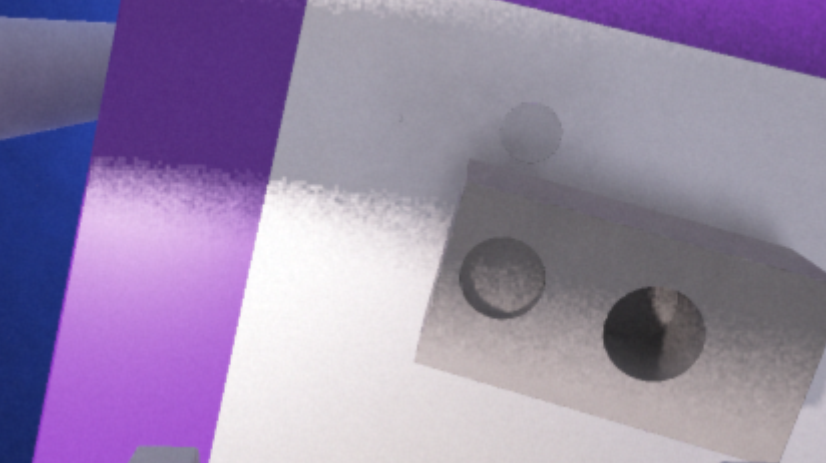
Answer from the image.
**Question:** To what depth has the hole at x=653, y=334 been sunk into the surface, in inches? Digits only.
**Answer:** 1.6

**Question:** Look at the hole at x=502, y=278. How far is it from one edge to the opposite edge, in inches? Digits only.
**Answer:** 1.2

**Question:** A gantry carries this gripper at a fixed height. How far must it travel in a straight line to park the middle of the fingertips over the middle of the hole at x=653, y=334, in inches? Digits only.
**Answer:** 2.7

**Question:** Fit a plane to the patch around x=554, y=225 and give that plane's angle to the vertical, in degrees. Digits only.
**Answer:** 90

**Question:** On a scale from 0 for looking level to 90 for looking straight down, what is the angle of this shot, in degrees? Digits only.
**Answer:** 76

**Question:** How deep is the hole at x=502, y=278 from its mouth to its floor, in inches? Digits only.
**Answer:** 0.3

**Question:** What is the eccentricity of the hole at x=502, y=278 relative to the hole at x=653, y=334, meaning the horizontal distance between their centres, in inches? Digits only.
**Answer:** 2.2

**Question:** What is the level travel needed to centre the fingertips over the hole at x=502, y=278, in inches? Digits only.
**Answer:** 0.6

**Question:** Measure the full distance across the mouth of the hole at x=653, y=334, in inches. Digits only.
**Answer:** 1.3

